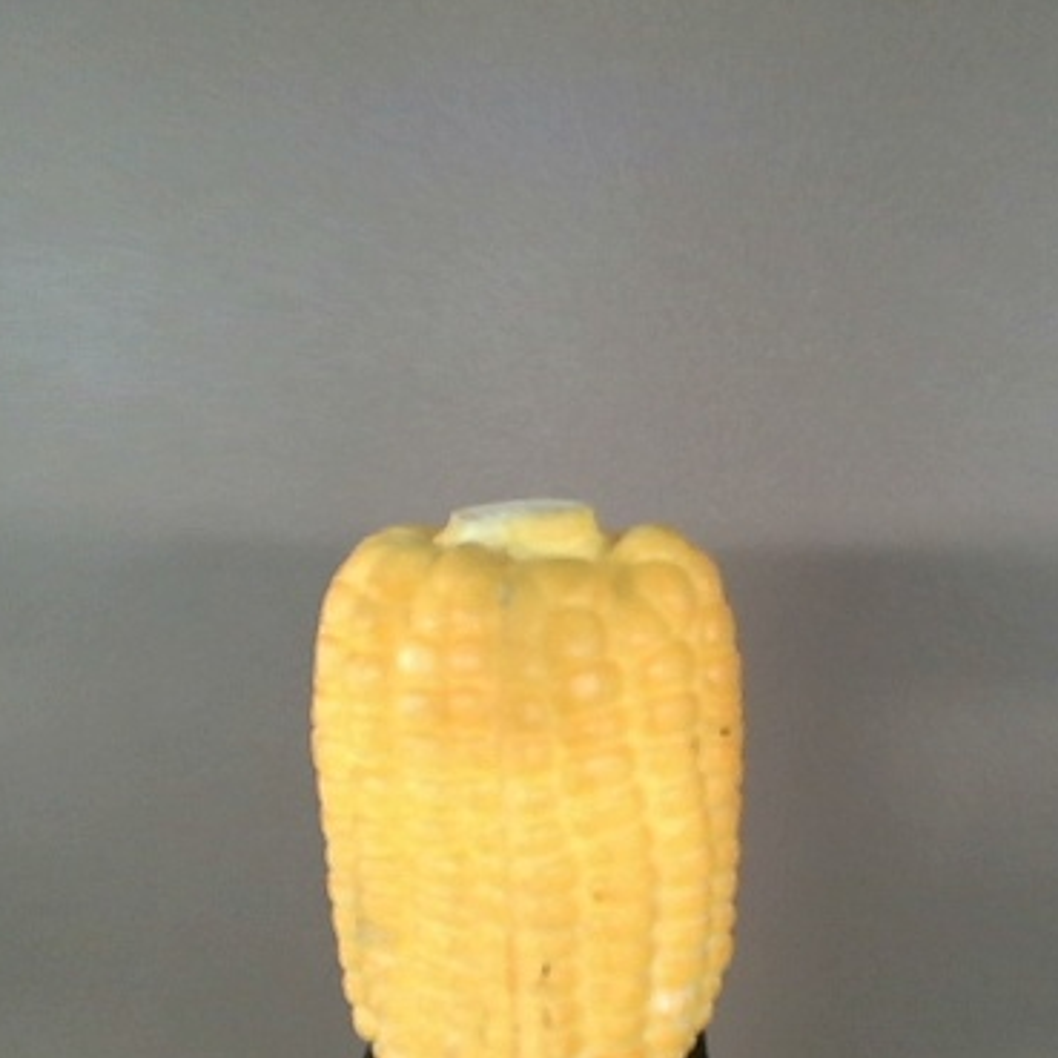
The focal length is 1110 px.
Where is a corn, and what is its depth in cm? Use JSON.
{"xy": [523, 701], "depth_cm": 11.2}
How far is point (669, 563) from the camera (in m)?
0.121
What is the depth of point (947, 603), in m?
0.231
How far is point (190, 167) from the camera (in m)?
0.221
